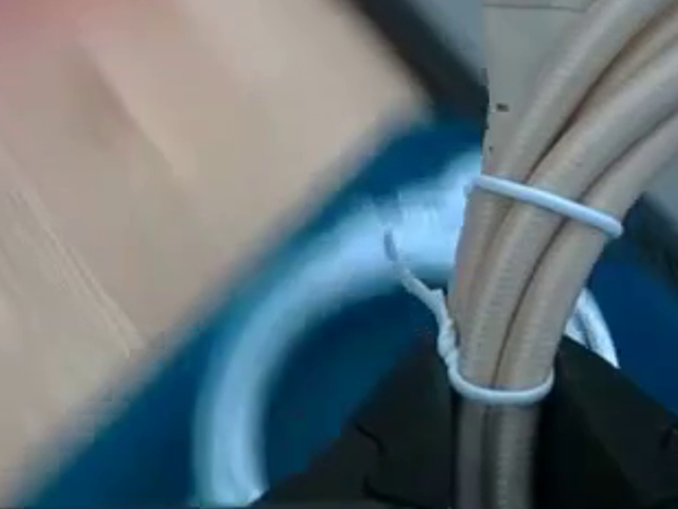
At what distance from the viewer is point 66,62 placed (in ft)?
1.001

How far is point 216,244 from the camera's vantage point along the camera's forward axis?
28.7 cm

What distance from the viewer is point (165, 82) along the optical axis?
1.010 ft

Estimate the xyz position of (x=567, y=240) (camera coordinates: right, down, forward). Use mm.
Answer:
(29, -2, 87)

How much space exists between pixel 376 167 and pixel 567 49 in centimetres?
15.6

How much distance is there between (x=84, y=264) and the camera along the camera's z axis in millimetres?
278

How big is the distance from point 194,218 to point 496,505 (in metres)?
0.221

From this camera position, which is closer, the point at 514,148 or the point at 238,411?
the point at 514,148

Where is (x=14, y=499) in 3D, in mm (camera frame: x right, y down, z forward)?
(-104, 79, 244)

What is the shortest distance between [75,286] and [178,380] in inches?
3.23

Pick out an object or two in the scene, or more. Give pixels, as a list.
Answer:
- tied beige cable [532, 235]

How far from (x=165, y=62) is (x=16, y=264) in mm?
103

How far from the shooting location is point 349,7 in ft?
1.094

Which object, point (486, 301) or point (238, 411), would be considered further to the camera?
point (238, 411)

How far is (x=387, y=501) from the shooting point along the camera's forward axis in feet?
0.194

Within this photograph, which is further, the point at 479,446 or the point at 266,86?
the point at 266,86

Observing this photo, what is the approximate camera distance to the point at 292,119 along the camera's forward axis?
0.310m

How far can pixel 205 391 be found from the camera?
21.6cm
